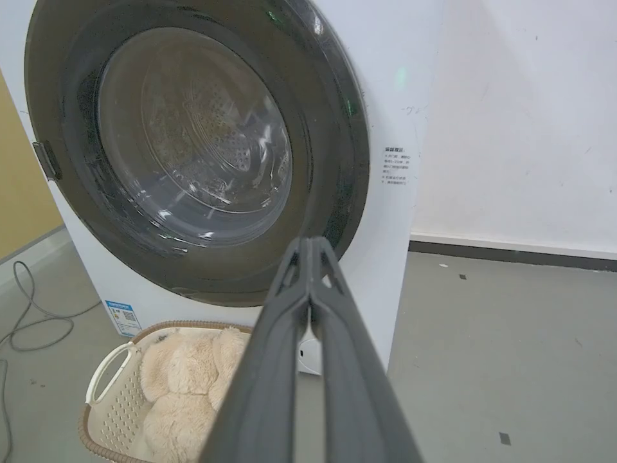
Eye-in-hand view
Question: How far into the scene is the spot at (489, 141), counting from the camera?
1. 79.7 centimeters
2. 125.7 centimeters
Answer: 1

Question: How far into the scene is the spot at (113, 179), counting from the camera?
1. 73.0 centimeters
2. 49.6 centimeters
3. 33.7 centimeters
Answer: 2

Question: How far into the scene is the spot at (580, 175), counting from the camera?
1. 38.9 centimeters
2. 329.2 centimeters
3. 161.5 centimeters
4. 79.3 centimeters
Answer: 4

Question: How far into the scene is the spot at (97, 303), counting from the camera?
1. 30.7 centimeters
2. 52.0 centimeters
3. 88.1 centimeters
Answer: 3

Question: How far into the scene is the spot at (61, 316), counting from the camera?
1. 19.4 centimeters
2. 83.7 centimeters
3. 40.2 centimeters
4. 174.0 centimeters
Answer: 2

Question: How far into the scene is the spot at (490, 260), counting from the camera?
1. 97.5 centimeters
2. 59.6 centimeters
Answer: 1

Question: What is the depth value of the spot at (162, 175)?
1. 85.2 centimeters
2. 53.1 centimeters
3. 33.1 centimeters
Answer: 2

